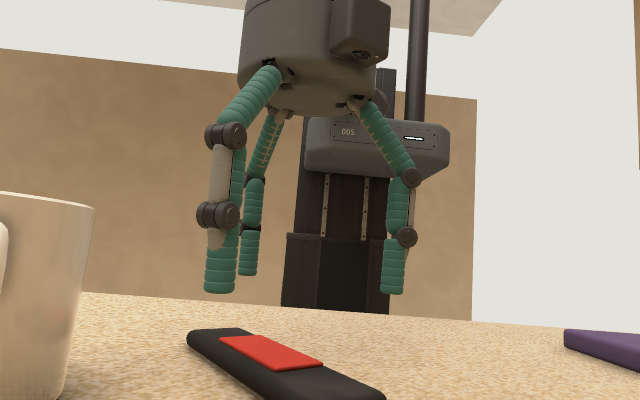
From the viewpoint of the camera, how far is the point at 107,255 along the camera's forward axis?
4481 mm

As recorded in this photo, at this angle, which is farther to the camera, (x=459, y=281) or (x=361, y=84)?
(x=459, y=281)

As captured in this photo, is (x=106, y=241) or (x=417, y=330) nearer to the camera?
(x=417, y=330)

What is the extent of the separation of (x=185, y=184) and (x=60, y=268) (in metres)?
4.72

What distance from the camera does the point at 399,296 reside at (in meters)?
4.64

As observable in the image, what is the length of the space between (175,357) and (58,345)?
0.11 metres

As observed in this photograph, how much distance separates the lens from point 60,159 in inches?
180.83

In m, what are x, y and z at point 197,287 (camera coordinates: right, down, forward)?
(-1.422, 1.016, 4.500)

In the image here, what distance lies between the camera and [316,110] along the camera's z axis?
0.982ft

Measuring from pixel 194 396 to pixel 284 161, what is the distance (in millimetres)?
4614

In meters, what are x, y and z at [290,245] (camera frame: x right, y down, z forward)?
(-0.070, 0.108, 0.921)

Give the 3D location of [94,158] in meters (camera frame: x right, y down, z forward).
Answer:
(-2.689, -0.495, 4.622)

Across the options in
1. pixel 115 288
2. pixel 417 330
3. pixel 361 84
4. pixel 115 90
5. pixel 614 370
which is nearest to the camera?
pixel 361 84

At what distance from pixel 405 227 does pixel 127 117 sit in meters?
5.16

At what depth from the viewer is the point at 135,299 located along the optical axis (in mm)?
538

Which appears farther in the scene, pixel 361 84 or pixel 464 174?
pixel 464 174

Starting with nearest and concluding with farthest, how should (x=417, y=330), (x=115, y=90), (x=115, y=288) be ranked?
(x=417, y=330) < (x=115, y=288) < (x=115, y=90)

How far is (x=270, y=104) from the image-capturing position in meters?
0.29

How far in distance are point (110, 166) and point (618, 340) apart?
5.10 meters

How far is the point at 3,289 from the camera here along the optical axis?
6.15 inches

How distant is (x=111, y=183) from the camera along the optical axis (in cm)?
459.5

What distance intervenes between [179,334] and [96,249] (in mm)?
4827

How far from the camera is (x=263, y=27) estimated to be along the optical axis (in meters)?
0.25
